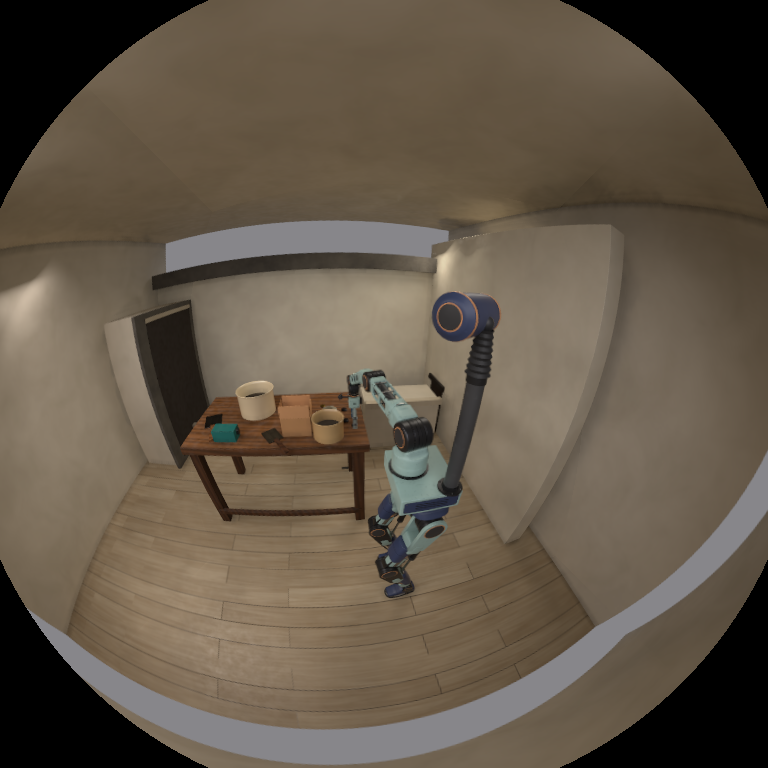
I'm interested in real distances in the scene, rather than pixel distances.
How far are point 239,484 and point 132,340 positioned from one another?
5.323 feet

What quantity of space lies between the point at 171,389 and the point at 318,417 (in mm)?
1780

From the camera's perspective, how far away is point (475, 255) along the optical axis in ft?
5.947

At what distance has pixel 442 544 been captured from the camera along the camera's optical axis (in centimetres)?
155.5

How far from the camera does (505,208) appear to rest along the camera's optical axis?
1496 mm

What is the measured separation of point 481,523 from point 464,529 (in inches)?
6.33

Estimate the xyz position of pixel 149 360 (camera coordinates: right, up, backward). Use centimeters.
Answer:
(-205.0, 20.5, -154.9)

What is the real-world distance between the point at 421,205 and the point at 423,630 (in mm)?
3077

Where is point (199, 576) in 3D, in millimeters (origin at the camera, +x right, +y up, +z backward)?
(-1255, -1309, -1046)

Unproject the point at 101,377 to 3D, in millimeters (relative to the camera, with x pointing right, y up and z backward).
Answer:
(-2571, 59, -1276)

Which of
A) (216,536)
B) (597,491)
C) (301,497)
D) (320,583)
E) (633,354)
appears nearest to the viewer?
(633,354)

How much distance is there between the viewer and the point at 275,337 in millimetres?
2650

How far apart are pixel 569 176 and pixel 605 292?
0.615 meters

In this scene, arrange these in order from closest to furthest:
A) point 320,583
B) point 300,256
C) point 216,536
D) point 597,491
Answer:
point 597,491, point 320,583, point 216,536, point 300,256

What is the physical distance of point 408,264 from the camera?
2513mm

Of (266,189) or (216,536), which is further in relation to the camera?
(216,536)

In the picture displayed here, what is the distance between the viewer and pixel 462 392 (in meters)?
2.237

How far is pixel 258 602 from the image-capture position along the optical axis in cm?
101.8

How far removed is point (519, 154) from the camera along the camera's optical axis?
0.682 meters

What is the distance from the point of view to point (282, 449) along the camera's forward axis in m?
1.295

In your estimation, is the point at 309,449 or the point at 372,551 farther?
the point at 372,551

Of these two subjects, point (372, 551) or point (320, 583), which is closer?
point (320, 583)

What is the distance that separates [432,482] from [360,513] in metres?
1.139
